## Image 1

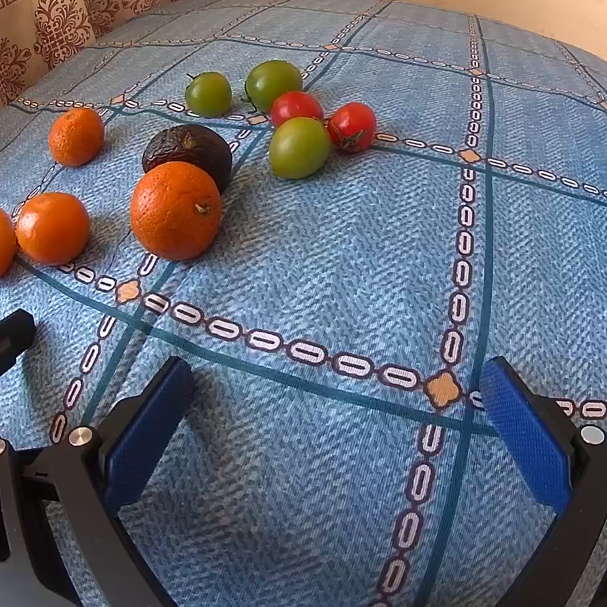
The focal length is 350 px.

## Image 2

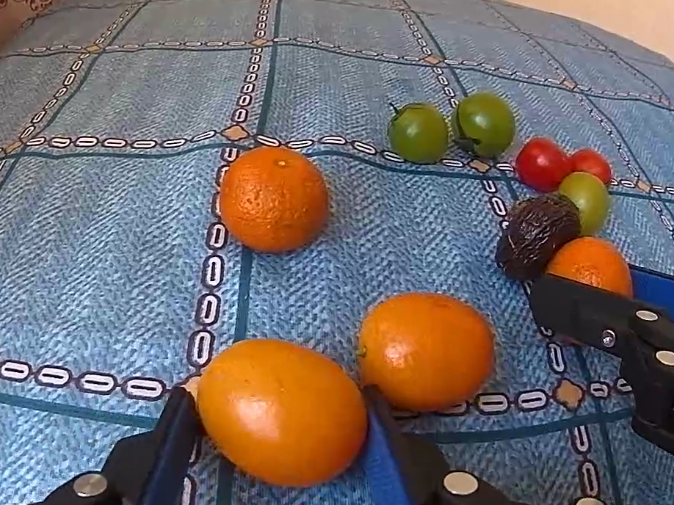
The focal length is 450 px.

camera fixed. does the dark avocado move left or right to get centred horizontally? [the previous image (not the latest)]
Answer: Right.
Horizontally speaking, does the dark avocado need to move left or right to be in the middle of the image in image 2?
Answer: Left.
